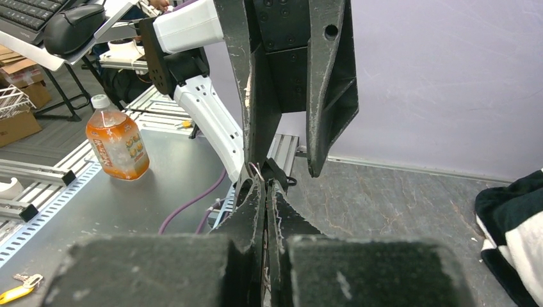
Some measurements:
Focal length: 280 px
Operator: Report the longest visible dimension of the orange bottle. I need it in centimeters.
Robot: 19.9 centimeters.
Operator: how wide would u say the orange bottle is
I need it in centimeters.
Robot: 10.1 centimeters.
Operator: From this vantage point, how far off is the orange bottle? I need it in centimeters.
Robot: 56.4 centimeters.
